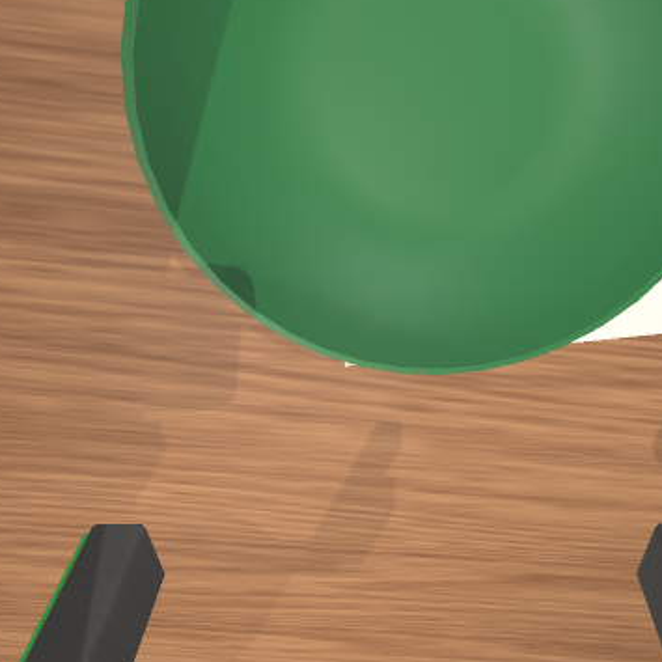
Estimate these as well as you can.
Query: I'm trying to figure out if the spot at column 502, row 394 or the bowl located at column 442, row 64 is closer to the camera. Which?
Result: The bowl located at column 442, row 64
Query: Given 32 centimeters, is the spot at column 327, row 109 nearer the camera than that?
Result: Yes
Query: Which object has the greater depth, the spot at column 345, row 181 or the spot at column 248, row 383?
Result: The spot at column 248, row 383
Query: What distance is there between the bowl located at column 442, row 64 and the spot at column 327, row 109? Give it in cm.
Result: Approx. 4 centimeters
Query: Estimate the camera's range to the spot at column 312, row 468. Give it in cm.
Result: Approx. 31 centimeters
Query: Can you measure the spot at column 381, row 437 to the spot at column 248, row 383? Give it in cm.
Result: Approx. 7 centimeters
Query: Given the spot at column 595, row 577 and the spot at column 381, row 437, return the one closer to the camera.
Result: The spot at column 381, row 437
